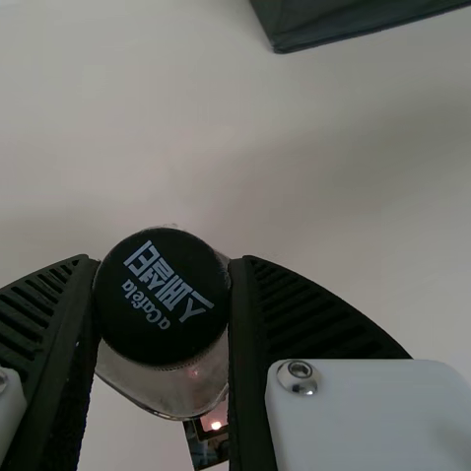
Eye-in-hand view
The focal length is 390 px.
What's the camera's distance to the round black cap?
10.9 cm or so.
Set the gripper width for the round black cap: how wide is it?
Maybe 3.8 cm.
